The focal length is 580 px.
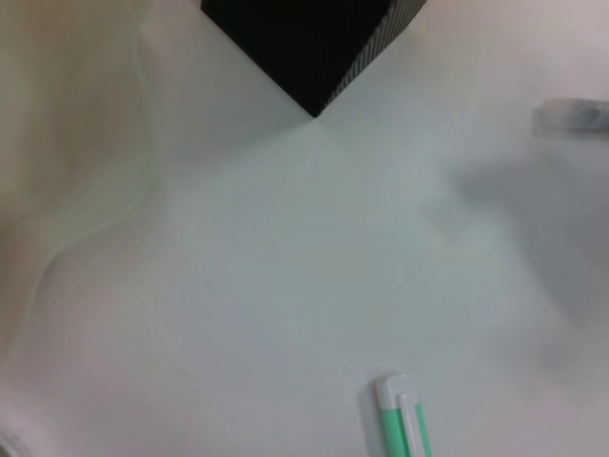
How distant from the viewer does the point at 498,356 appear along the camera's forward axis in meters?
0.25

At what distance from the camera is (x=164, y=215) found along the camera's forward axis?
0.23m

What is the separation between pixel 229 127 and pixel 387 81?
3.17 inches

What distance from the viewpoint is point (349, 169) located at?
25.9 centimetres

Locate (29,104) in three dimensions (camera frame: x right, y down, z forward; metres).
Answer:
(-0.105, -0.050, 0.229)

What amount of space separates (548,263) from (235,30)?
0.18 metres

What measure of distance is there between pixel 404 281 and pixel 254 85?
0.11 meters

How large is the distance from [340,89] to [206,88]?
0.06 meters

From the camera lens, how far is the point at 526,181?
0.917 ft

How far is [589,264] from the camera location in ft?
0.91

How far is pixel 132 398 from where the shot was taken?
0.704 feet

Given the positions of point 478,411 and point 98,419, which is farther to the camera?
point 478,411

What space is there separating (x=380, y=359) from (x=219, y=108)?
0.13 meters

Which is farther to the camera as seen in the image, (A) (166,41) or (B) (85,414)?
(A) (166,41)

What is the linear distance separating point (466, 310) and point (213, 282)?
11.1 centimetres

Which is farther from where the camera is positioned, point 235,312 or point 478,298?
point 478,298

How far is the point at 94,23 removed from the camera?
0.24m

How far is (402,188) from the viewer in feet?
0.86

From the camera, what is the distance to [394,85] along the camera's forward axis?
275 millimetres

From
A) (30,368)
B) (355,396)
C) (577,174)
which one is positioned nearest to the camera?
(30,368)

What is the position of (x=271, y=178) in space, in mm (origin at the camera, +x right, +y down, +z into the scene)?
(-11, -23, 249)

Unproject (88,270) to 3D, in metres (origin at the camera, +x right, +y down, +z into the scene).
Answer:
(-0.079, 0.015, 0.222)

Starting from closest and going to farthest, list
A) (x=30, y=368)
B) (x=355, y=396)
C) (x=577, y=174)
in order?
(x=30, y=368)
(x=355, y=396)
(x=577, y=174)
